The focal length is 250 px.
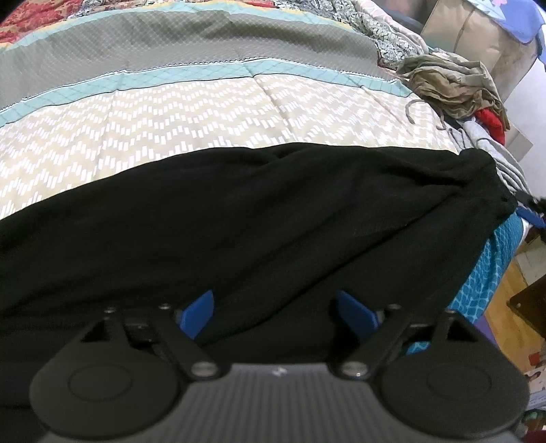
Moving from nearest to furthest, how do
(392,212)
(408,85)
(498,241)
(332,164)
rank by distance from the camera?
(392,212) < (332,164) < (498,241) < (408,85)

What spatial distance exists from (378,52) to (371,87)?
11.91 inches

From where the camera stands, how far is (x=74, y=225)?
13.5 cm

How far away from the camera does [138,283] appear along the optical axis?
0.442 ft

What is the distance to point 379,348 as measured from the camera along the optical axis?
0.067 metres

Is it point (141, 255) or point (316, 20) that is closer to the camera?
point (141, 255)

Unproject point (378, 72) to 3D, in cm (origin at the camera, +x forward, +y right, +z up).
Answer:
(56.8, 27.6, 44.5)

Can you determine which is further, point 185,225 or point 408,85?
point 408,85

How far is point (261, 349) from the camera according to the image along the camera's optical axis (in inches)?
4.94

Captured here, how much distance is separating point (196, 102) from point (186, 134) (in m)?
0.087

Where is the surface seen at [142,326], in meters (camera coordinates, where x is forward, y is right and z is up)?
(0.080, -0.051, -0.035)

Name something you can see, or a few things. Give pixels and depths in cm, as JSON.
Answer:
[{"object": "quilted comforter", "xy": [191, 112], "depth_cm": 27.5}]

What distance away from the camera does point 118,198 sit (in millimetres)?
155

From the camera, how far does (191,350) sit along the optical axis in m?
0.066

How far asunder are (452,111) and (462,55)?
38.1 centimetres

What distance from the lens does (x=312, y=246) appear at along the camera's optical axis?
0.164 metres

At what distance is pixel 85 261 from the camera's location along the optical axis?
12.8 cm

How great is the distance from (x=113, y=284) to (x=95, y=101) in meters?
0.307
